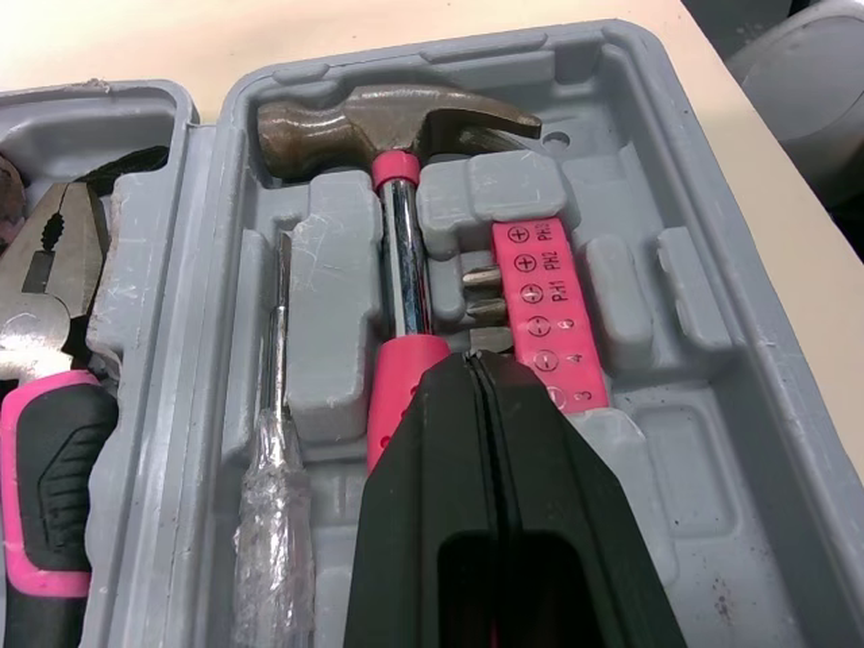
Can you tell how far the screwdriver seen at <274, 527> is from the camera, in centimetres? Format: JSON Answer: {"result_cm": 10.1}
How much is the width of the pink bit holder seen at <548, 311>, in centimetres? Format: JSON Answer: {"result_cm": 1.6}
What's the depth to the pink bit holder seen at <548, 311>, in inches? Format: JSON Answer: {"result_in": 4.4}
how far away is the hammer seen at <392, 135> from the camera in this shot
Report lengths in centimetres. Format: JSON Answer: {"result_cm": 13.9}
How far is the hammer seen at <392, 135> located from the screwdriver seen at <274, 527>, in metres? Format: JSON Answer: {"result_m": 0.098}
